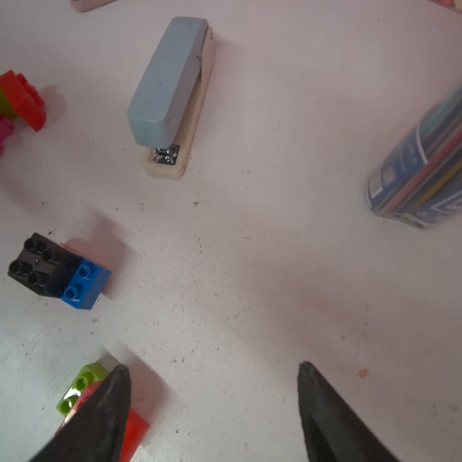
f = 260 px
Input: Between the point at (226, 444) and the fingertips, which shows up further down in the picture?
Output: The point at (226, 444)
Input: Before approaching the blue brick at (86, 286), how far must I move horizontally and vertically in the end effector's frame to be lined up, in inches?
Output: Left: 3.8 inches / down: 1.2 inches
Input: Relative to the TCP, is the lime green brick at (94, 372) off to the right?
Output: No
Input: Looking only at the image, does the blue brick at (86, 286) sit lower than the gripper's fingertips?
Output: No
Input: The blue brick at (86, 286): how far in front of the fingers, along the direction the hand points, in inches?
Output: ~3.5 inches
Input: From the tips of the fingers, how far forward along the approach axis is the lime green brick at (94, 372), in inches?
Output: ~2.6 inches
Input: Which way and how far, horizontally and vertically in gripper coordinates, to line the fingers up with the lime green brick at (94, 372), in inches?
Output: Left: 3.7 inches / down: 3.5 inches
